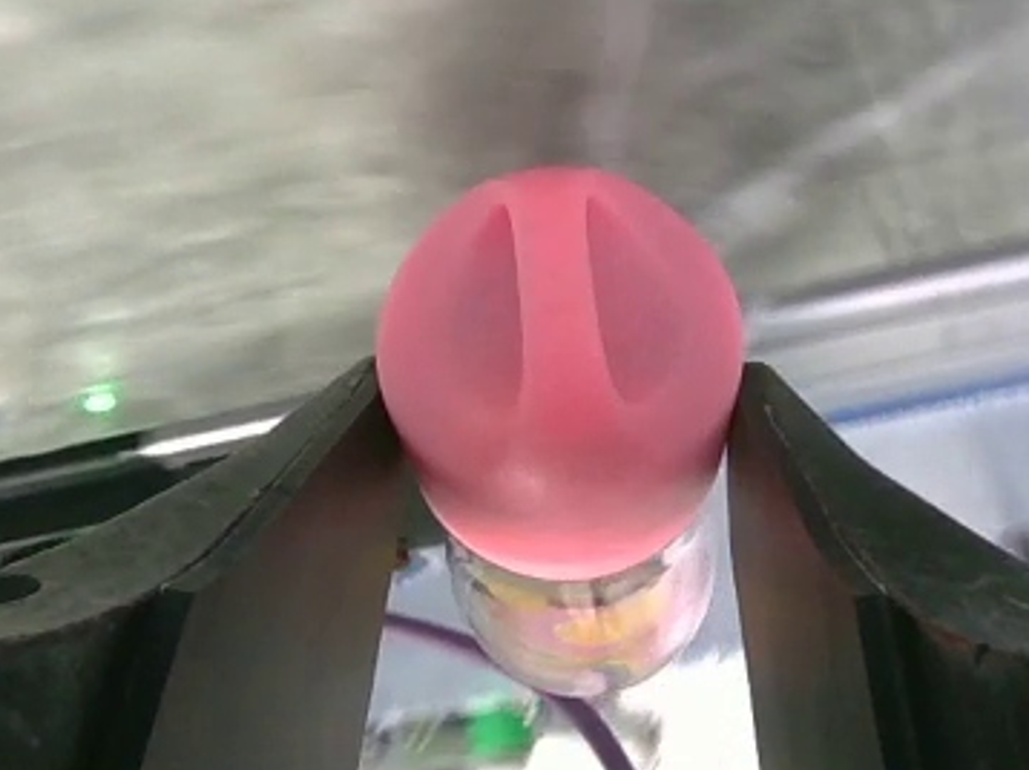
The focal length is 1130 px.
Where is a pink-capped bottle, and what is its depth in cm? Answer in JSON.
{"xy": [559, 334], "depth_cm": 11.7}
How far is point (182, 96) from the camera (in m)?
0.132
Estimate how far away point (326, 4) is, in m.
0.123
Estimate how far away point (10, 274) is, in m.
0.160
